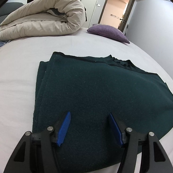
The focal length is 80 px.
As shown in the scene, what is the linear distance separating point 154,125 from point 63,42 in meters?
0.450

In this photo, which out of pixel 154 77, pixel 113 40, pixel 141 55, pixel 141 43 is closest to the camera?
pixel 154 77

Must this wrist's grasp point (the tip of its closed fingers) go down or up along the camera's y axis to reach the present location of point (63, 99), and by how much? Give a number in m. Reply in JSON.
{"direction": "up", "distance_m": 0.023}

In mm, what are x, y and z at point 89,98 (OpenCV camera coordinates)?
(5, 19, 126)

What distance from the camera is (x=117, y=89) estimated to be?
0.488 ft

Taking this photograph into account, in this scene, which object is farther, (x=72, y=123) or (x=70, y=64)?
(x=70, y=64)

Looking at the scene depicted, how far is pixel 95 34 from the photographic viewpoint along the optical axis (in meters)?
0.646

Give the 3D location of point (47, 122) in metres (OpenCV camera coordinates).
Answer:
(-0.052, 0.047, 0.089)

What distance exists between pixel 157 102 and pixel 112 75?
14.6cm

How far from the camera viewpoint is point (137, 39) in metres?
1.452

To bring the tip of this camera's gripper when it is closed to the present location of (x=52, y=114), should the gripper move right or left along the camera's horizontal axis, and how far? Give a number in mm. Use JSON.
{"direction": "left", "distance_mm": 51}

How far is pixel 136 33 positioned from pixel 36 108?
7.749 ft

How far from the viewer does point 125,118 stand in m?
0.112

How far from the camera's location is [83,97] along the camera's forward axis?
0.412ft

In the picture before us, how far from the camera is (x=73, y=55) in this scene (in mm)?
251

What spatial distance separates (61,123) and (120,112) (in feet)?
0.296

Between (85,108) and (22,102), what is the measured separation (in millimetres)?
112

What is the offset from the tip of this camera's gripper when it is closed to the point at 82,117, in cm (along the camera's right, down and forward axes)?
(-1.1, -0.1, -2.3)

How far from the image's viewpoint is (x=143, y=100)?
0.143 metres

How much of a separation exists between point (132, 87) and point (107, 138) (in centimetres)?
12.6

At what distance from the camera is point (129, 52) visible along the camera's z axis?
1.507 feet

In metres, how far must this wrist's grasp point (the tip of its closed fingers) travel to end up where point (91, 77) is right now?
0.067

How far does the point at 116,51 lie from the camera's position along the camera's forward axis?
1.261 ft

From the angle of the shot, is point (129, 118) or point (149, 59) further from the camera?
point (149, 59)

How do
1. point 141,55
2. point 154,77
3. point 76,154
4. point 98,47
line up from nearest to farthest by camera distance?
point 76,154, point 154,77, point 98,47, point 141,55

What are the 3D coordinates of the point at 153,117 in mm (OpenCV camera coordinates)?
(144, 65, 119)

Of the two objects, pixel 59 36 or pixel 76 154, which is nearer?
pixel 76 154
